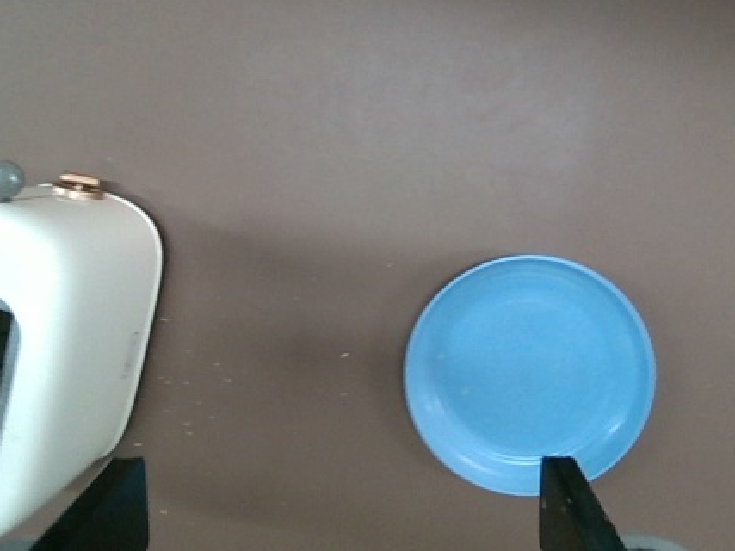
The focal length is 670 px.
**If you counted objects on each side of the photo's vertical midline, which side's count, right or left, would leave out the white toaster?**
right

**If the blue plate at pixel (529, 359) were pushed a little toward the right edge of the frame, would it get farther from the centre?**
yes

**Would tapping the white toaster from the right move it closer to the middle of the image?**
no

